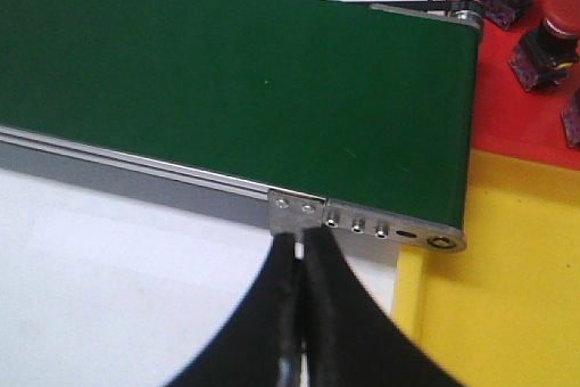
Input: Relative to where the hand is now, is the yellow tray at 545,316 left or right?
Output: My answer: right.
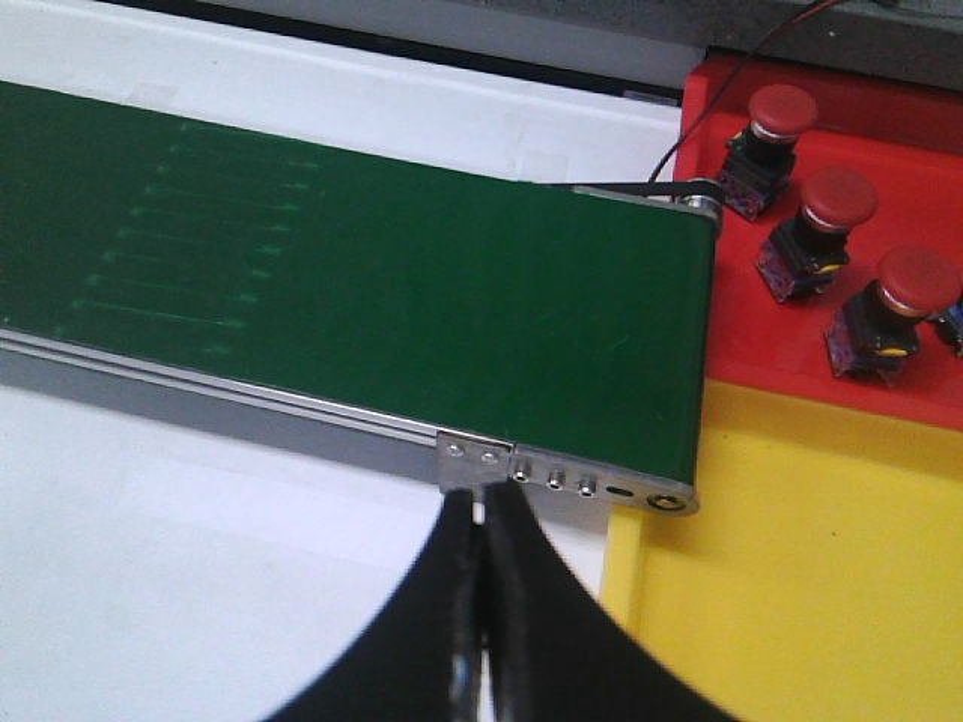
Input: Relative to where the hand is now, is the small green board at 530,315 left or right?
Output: My answer: right.
